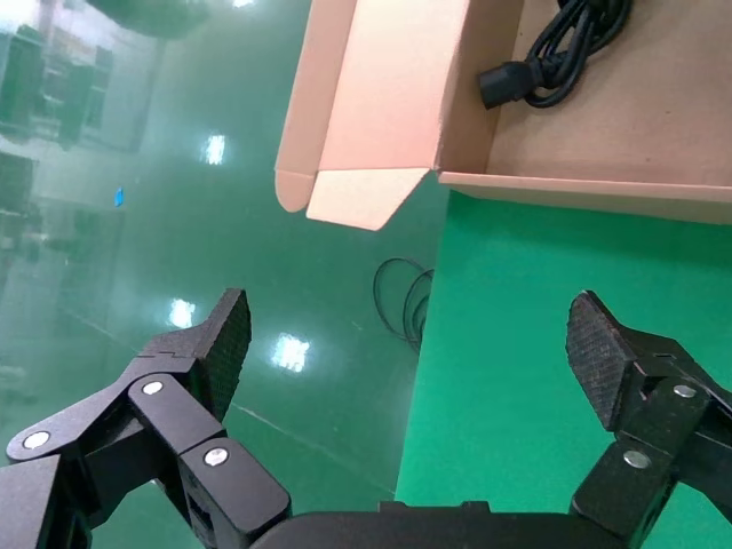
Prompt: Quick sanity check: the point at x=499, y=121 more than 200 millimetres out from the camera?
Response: yes

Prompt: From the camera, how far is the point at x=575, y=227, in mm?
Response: In this image, the depth of the point at x=575, y=227 is roughly 297 millimetres.

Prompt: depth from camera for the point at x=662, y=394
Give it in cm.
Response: The distance between the lens and the point at x=662, y=394 is 10.0 centimetres.

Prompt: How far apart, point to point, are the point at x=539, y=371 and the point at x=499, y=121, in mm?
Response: Straight-line distance, the point at x=539, y=371 to the point at x=499, y=121: 168 millimetres.

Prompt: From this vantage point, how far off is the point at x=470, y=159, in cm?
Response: From where the picture was taken, the point at x=470, y=159 is about 32.7 centimetres away.

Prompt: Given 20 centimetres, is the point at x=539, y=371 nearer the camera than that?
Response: no

